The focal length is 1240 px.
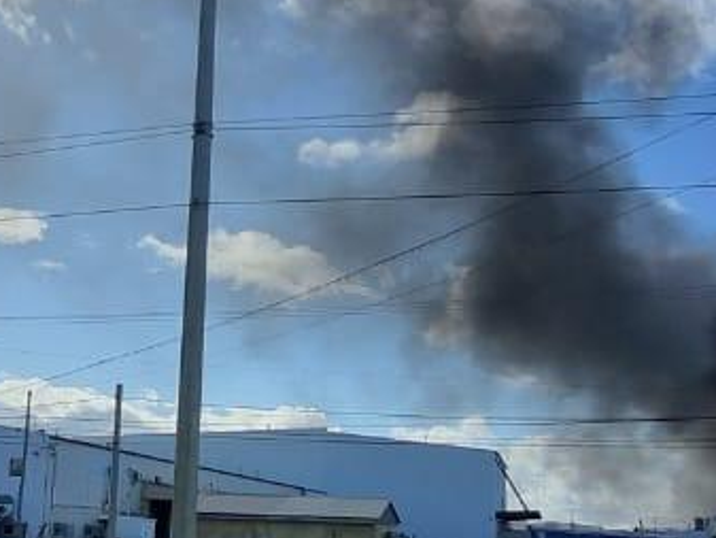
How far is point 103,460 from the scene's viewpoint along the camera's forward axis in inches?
2703

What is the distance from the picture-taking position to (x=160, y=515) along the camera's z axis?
69.3m

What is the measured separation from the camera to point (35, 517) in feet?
204

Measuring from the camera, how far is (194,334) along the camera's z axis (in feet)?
52.5
